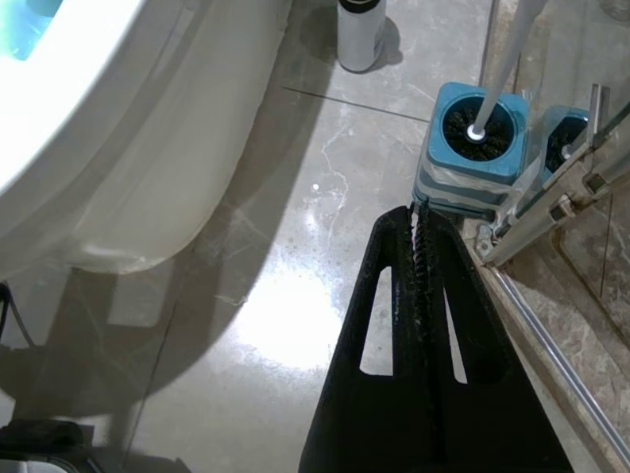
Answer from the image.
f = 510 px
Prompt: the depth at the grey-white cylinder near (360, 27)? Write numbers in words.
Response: twenty-six inches

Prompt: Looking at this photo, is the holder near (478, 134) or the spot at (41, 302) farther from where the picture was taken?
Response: the spot at (41, 302)

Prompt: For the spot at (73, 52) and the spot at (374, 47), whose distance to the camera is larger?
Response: the spot at (374, 47)

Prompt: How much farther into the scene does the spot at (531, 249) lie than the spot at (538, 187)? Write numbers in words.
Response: six inches

